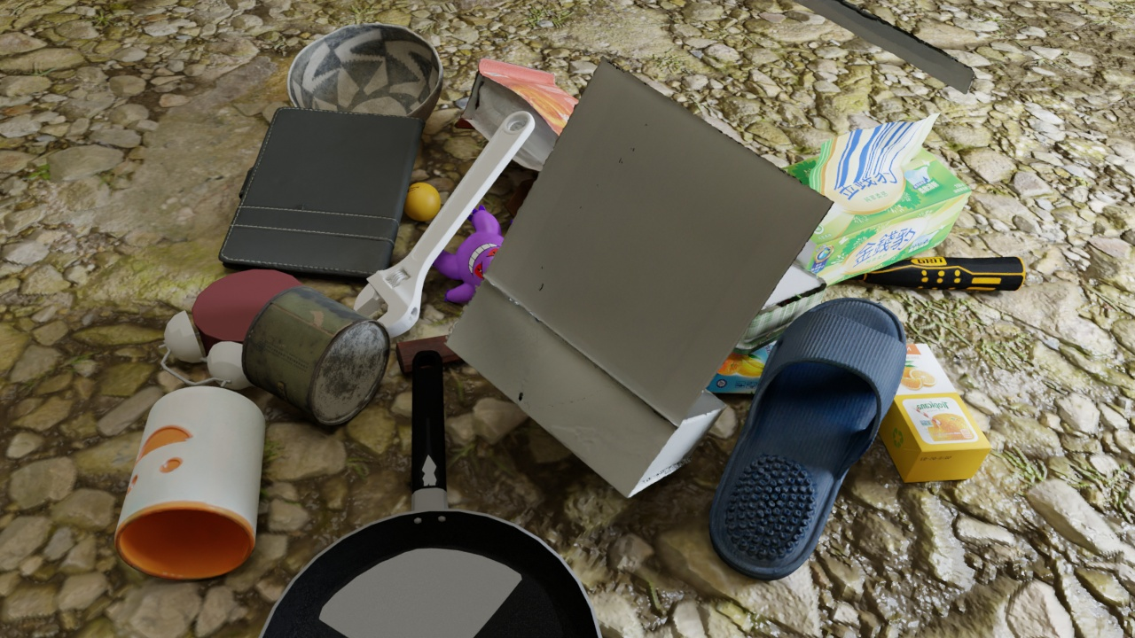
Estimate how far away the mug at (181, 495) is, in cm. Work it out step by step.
Opposite edges: (190, 386), (190, 580)
Real size ≈ 13.2 cm
Size in pixels = 580 - 386 = 194 px
Focal length ≈ 810 px
Depth = focal length × real size / size in pixels = 810 × 13.2 / 194 = 55.1 cm
